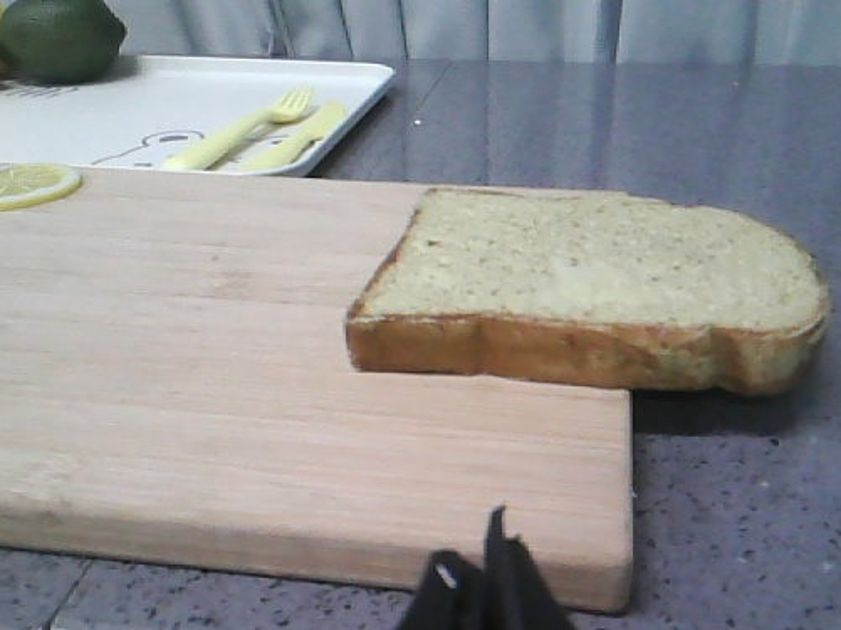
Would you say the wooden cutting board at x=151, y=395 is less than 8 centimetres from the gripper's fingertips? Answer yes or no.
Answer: No
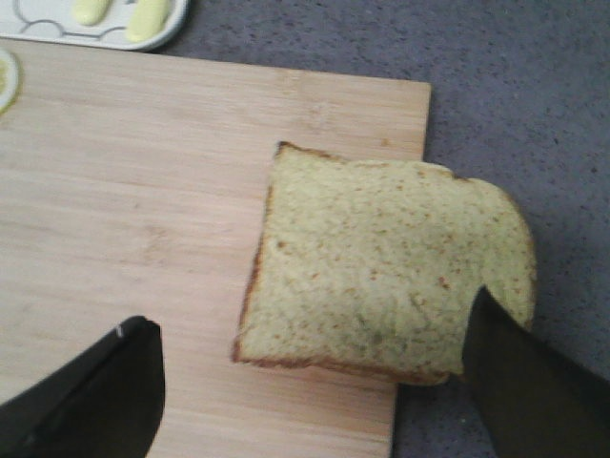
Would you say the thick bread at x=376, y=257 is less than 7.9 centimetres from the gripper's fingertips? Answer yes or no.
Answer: No
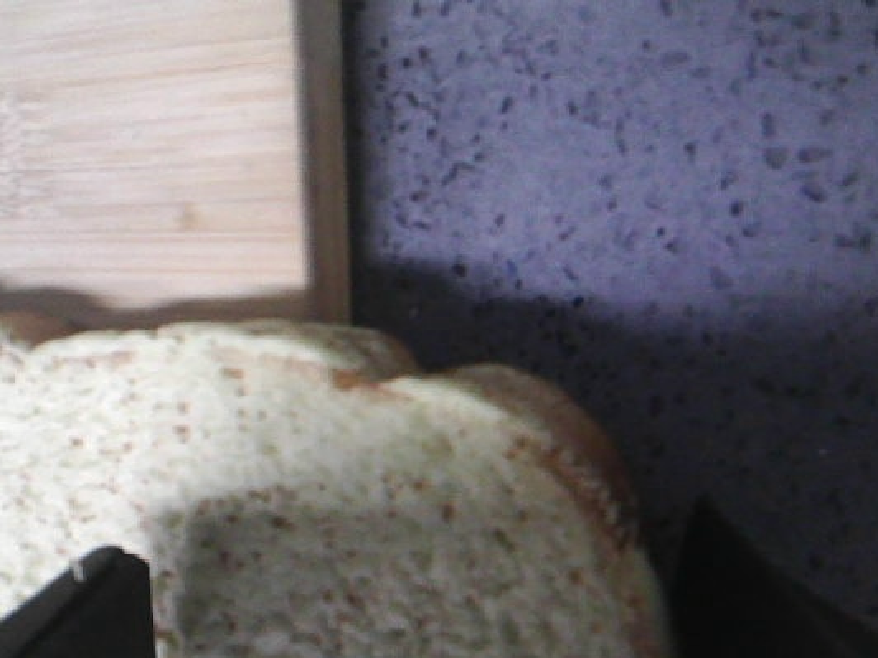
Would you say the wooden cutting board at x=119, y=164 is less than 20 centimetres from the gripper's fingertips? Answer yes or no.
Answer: Yes
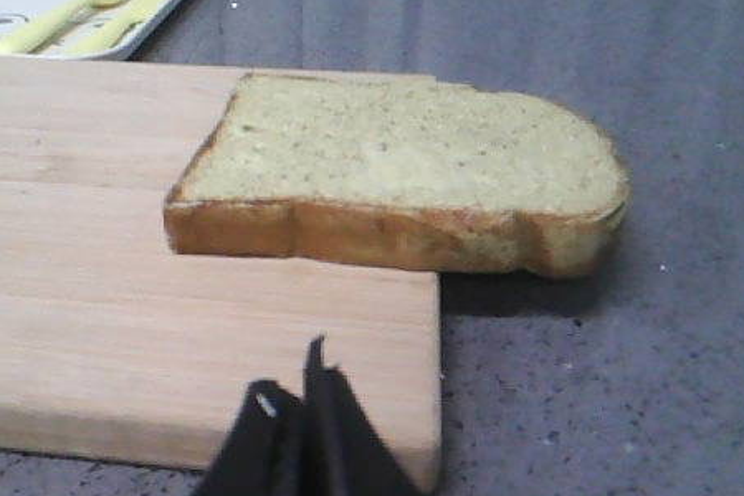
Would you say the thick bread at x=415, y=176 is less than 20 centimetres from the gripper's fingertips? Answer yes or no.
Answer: Yes
